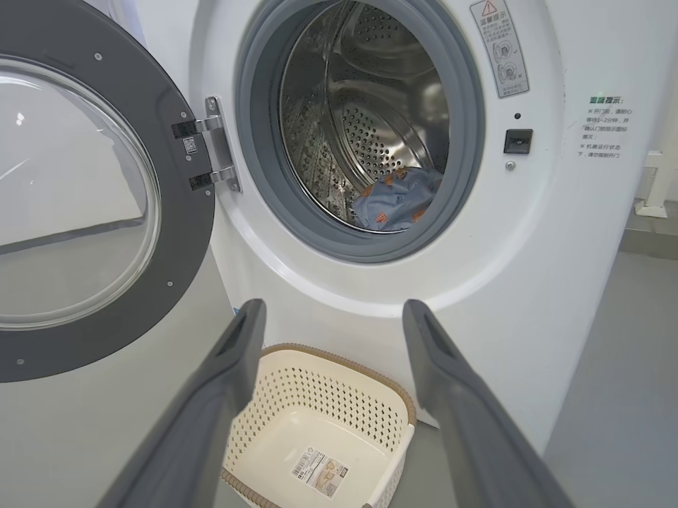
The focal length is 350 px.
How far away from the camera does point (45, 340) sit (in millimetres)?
397

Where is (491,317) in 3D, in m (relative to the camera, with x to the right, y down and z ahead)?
(0.167, 0.071, 0.388)

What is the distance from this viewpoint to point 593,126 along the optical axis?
263 millimetres

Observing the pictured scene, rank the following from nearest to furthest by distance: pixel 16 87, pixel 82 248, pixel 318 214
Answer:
1. pixel 16 87
2. pixel 82 248
3. pixel 318 214

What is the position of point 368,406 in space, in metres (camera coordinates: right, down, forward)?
(0.043, 0.232, 0.528)

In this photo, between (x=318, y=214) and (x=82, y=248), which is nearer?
(x=82, y=248)

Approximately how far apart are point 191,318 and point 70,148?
591 mm

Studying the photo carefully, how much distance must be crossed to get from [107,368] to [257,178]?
611 millimetres

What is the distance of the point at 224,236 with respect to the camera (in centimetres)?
57.8

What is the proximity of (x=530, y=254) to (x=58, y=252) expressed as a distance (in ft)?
1.672

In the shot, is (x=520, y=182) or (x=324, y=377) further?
(x=324, y=377)

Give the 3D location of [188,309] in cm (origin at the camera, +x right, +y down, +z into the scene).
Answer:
(-40.0, 14.9, 90.0)

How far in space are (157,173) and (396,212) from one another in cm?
34.9

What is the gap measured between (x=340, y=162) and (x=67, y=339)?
56.9 cm

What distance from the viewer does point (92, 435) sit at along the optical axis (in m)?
0.606

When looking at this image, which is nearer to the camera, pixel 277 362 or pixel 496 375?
pixel 496 375

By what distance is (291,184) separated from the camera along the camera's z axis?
52.9 cm

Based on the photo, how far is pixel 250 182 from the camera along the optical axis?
0.506m

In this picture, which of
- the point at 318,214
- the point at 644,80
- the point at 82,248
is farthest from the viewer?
the point at 318,214

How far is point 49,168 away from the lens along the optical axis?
1.155 ft

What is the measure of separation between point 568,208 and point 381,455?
17.10 inches

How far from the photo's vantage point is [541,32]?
0.854 ft

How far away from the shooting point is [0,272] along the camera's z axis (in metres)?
0.349
